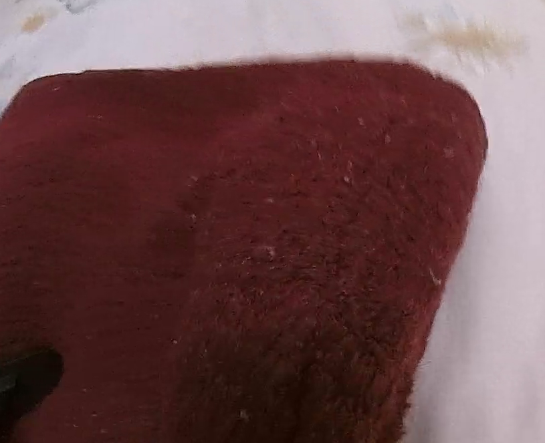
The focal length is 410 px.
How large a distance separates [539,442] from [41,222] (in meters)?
0.230

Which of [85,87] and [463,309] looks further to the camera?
[85,87]

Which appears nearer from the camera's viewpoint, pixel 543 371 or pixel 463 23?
pixel 543 371

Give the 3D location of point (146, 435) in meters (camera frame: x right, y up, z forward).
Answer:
(-0.045, -0.073, 0.126)

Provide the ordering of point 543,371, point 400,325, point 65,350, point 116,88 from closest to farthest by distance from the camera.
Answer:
point 400,325 < point 543,371 < point 65,350 < point 116,88

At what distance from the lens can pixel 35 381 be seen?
0.137 m

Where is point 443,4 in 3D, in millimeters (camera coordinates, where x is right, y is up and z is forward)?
(115, 159, 243)

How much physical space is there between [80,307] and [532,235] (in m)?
0.192

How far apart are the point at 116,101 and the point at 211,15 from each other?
0.152m

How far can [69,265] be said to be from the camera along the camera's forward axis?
0.531 feet

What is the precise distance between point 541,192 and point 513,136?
34mm

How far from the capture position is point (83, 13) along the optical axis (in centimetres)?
42.5

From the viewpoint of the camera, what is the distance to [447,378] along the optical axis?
0.135 m

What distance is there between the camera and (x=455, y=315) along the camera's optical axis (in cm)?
14.6

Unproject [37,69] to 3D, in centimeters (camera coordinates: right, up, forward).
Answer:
(-25.5, 18.2, 38.2)

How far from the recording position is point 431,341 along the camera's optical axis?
0.473 ft

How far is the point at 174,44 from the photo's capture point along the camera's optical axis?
0.300 m

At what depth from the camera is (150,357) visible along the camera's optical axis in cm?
14.0

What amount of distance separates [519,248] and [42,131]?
0.241m

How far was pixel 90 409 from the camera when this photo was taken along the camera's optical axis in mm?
134

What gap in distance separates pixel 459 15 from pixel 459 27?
0.053ft

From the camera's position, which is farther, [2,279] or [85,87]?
[85,87]

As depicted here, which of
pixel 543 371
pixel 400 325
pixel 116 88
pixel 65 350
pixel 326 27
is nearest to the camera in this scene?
pixel 400 325
